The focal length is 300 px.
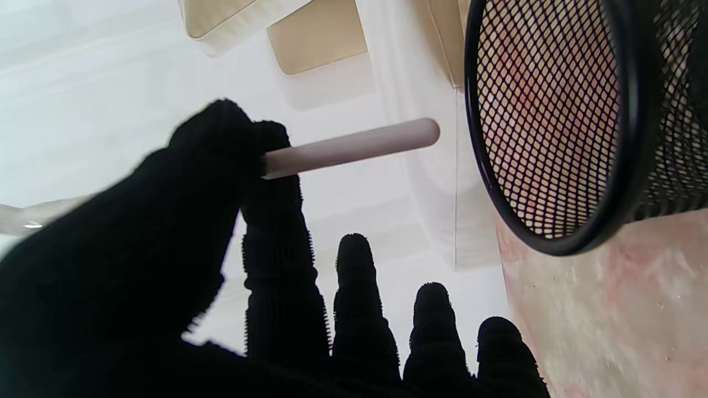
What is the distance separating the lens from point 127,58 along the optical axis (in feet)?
1.215

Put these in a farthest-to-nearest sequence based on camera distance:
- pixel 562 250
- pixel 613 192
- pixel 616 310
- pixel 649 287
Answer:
pixel 616 310 > pixel 649 287 > pixel 562 250 > pixel 613 192

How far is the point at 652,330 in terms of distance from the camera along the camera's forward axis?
185 millimetres

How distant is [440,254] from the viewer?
44.4 centimetres

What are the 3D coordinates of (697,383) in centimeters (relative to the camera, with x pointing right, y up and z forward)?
(18.6, -9.9, 16.0)

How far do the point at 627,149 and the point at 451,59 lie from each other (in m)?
0.401

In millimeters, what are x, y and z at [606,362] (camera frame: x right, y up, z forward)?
(198, -127, 237)

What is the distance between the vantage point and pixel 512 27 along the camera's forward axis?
9.9 cm

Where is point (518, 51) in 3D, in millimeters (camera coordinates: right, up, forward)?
(54, 51, 101)

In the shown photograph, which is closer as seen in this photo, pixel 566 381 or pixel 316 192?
pixel 566 381

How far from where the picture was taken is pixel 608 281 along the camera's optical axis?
21.6 centimetres

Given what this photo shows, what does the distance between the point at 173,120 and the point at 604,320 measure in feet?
1.627

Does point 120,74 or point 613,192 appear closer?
point 613,192

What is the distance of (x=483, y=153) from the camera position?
12.9 centimetres

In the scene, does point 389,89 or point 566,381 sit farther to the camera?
point 389,89

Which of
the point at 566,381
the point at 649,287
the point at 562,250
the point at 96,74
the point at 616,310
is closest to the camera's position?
the point at 562,250

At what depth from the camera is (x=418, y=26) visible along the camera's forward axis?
39.5 centimetres

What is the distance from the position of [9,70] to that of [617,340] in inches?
27.66

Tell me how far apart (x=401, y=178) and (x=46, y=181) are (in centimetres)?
48.5

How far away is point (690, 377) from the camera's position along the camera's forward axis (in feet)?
0.539

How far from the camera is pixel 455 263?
44.4 cm

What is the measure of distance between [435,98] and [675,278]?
1.047ft

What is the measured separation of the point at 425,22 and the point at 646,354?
40.4 centimetres
